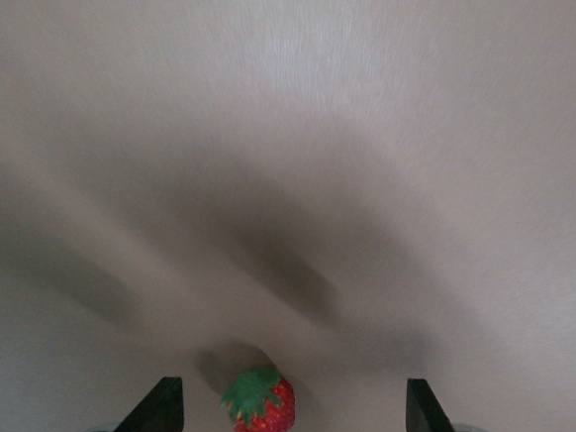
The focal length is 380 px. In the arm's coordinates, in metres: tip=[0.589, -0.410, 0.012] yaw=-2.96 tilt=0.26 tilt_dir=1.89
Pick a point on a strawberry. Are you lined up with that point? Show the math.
Strawberry: pixel (258, 400)
Spot straight below the gripper: (296, 372)
Offset right in the image ≈ -0.014 m
Offset up in the image ≈ -0.001 m
Image right, in the arm's axes = (cos(yaw), sin(yaw)) = (cos(-2.96), sin(-2.96)) = (-0.984, -0.181)
Image up, in the arm's axes = (-sin(yaw), cos(yaw)) = (0.181, -0.984)
Move = offset right × image right + offset up × image up = -0.014 × (-0.984, -0.181) + (-0.001) × (0.181, -0.984) = (0.014, 0.004) m
Target = tip + move = (0.589, -0.410) + (0.014, 0.004) = (0.603, -0.406) m
Length of the move = √(0.014² + 0.004²) = 0.015 m
Lined up (within 0.02 m)? 0.015 < 0.02, so yes
